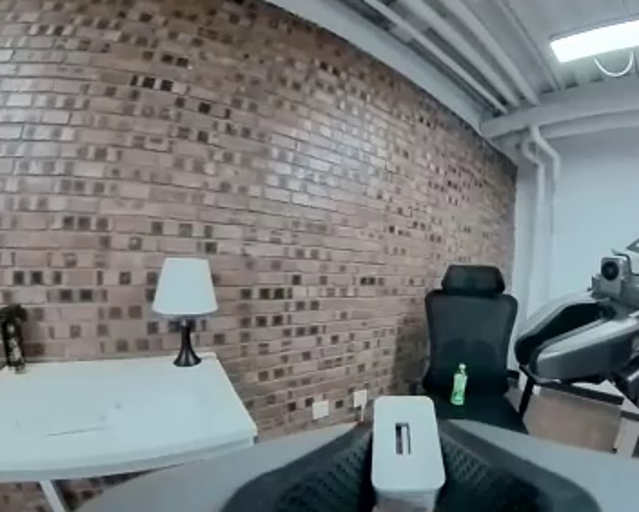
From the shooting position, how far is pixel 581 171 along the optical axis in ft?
5.300

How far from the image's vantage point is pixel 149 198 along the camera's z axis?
956 mm

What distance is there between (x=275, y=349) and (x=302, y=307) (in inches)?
8.59

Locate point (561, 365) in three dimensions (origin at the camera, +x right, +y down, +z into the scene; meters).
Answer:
(0.163, 0.074, 0.130)

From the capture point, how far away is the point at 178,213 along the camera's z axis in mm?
1004

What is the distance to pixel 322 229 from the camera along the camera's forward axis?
1.285 m

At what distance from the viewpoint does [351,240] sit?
4.462 feet

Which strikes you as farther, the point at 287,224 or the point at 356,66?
the point at 356,66

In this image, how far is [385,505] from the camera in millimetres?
70

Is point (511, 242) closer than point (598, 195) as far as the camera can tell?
No

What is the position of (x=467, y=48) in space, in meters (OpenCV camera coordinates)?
(0.780, -1.278, 1.289)

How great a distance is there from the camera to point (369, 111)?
1.409 meters

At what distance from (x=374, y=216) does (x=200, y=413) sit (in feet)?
3.844

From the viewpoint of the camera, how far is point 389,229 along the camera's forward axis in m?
1.478

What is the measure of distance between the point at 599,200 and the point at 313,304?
2360mm

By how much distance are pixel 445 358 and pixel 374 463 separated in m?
1.403

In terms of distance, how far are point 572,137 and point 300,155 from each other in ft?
7.786

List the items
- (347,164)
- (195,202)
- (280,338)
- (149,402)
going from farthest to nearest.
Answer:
1. (347,164)
2. (280,338)
3. (195,202)
4. (149,402)

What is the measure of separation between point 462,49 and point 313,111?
100.9 centimetres

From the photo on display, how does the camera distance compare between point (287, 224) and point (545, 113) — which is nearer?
point (287, 224)

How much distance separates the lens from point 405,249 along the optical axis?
5.069 ft

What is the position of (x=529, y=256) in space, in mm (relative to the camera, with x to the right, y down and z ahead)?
(1976, -44, 2124)

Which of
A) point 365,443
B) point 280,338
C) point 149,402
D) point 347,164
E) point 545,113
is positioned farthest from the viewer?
point 545,113
